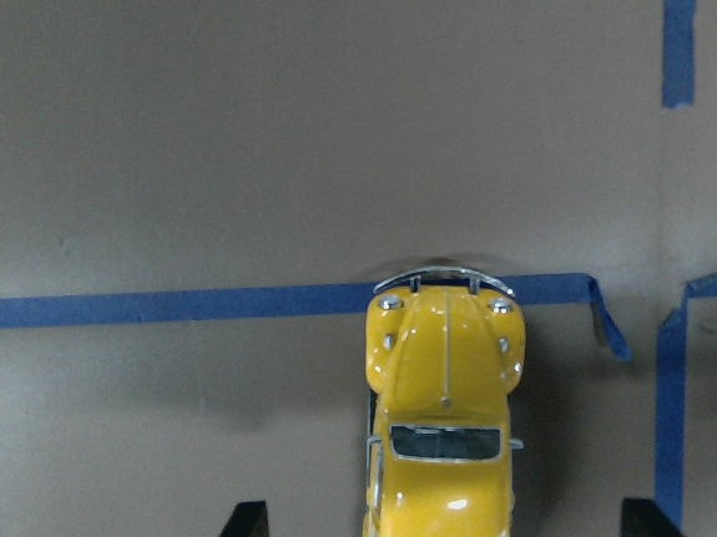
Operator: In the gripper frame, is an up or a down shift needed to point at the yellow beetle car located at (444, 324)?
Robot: Up.
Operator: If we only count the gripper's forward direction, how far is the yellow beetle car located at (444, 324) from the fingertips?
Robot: 0.011 m.
